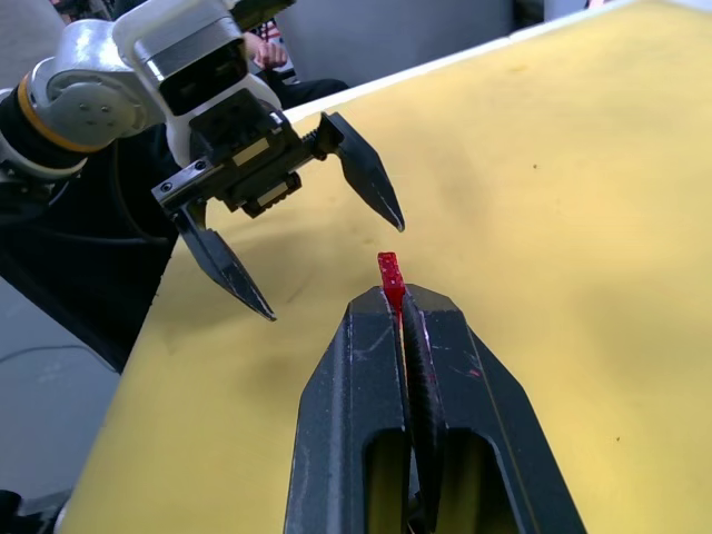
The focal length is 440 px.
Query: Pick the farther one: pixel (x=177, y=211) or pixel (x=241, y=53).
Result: It would be pixel (x=177, y=211).
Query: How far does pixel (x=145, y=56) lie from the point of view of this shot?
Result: Depth: 0.172 m.
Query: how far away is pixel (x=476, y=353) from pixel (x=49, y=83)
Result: That's roughly 0.297 m.
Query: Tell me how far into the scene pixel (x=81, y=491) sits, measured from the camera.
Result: I'd say 0.234 m.
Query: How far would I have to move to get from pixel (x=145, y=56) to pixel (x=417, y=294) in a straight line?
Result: approx 0.154 m
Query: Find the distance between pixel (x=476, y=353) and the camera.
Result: 0.071 m from the camera.
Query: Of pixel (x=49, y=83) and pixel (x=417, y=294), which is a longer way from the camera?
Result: That's pixel (x=49, y=83).
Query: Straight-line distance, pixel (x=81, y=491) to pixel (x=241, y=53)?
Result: Just about 0.240 m.
